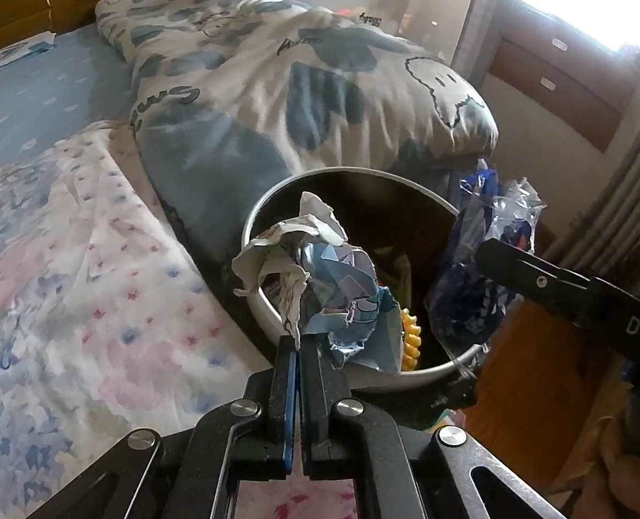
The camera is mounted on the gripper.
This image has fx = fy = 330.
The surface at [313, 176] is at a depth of 28.9 centimetres.
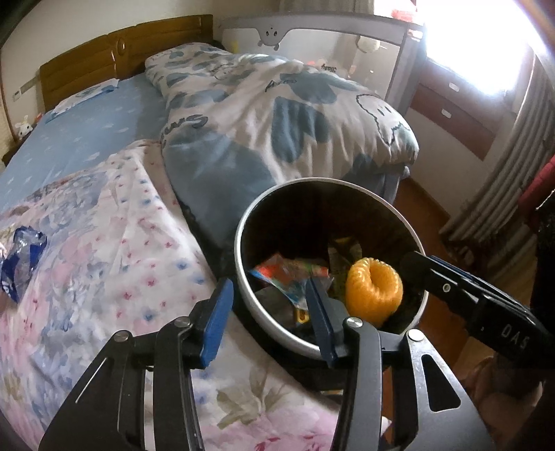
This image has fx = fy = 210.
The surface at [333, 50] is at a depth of 66.1 centimetres.
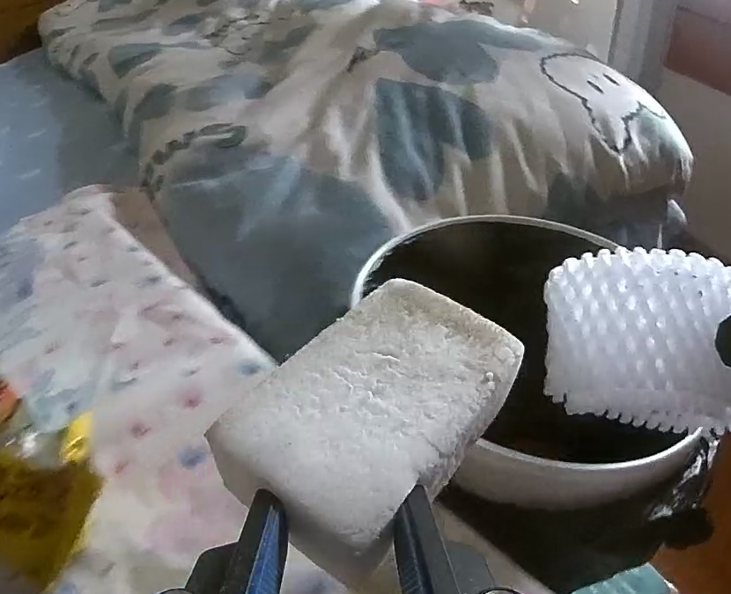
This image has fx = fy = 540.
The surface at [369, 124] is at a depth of 45.0 centimetres.
